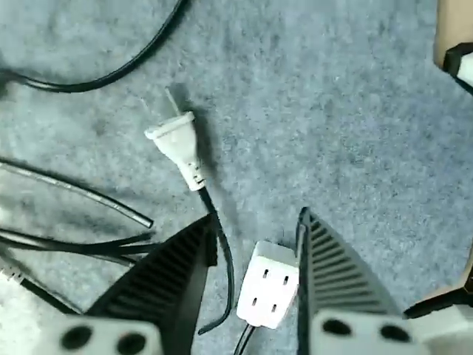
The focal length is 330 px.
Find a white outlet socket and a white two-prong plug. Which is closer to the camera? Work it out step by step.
White outlet socket: pixel (267, 292), depth ≈ 19.1 cm
White two-prong plug: pixel (176, 143), depth ≈ 16.4 cm
Depths: 16.4 < 19.1
Answer: white two-prong plug
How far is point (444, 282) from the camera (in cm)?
20.7
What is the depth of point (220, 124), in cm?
16.9
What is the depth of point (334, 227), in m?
0.194
